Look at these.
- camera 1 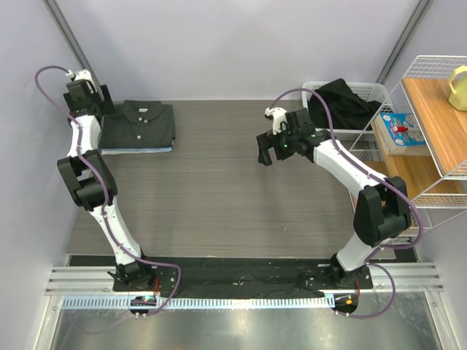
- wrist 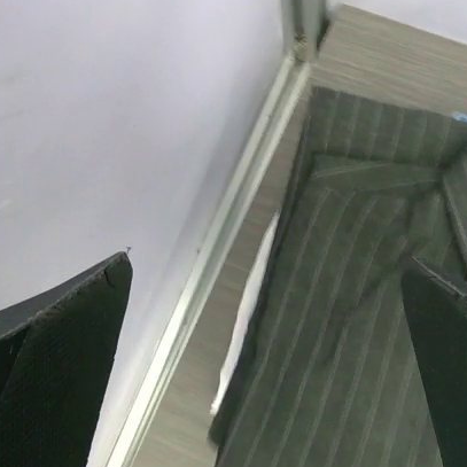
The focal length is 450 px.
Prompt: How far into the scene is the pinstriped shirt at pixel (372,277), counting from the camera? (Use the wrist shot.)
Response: Approximately 25.5 cm

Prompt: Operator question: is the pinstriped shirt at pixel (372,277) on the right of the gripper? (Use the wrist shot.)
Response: Yes

